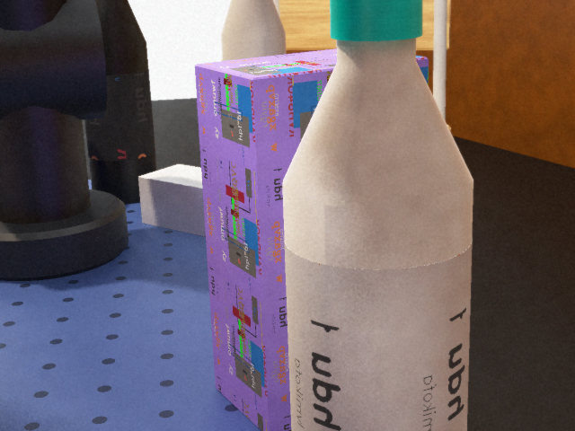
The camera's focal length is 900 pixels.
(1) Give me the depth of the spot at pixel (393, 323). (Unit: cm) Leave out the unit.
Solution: 29.1
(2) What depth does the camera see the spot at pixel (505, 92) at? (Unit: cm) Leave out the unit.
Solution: 367.9
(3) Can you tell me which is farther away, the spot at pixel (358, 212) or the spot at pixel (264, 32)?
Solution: spot at pixel (264, 32)
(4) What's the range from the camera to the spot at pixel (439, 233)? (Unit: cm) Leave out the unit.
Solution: 28.7
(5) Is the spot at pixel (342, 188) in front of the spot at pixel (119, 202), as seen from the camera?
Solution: Yes
